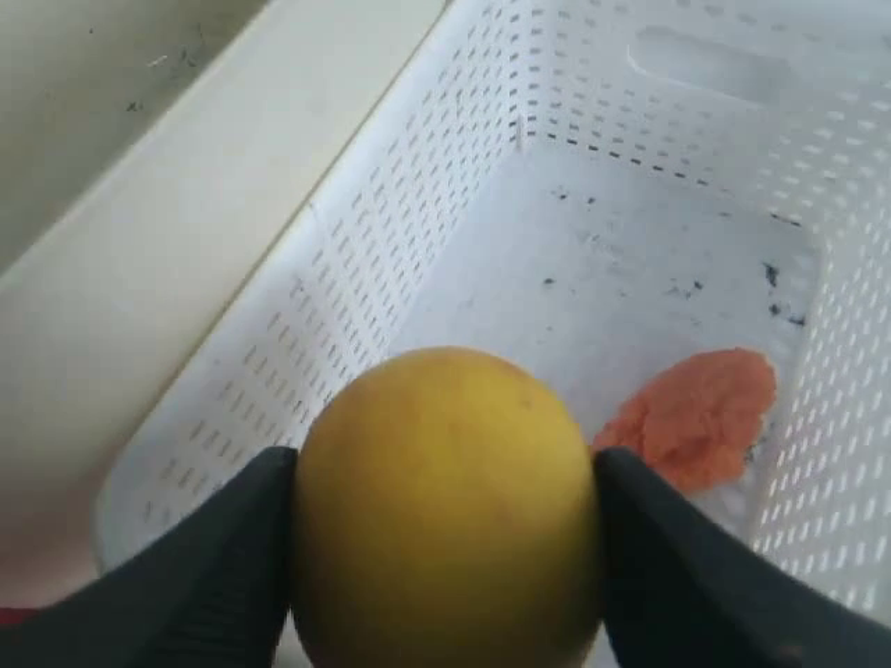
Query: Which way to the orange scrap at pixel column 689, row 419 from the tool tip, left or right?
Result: Hmm, right.
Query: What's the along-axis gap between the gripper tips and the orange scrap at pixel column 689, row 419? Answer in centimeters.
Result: Around 6.6 centimeters forward.
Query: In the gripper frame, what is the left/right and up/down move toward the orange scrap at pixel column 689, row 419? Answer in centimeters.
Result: Move 7.0 centimeters right and 2.4 centimeters down.
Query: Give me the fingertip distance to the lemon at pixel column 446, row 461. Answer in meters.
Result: approx 0.030 meters
